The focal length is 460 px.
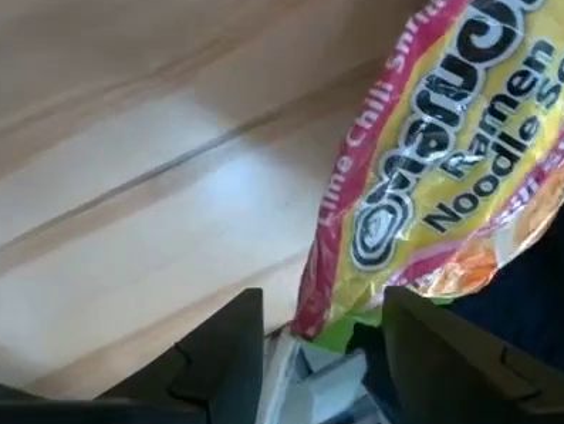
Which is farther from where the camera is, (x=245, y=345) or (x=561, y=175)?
(x=561, y=175)

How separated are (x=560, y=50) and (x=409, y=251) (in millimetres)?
60

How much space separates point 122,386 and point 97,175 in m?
0.072

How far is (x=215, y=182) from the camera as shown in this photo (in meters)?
0.143

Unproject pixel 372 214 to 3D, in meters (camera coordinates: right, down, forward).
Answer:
(0.023, 0.001, 0.115)

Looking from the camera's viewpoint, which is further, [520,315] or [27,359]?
[520,315]

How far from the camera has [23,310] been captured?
0.146m

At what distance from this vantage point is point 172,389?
0.060 meters

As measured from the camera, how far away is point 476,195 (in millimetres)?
121

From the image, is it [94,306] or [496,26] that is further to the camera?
[94,306]

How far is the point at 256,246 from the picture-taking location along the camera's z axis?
181 millimetres

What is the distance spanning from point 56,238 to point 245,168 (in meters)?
0.058

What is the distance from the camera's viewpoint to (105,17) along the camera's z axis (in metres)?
0.093

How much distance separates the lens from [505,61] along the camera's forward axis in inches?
4.18

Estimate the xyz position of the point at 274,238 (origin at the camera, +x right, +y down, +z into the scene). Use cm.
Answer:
(-0.3, 1.1, 18.2)

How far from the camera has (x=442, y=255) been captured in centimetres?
12.9

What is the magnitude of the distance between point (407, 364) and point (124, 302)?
0.373 ft

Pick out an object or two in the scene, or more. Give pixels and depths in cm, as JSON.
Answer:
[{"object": "ramen packet", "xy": [487, 124], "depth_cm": 11.3}]
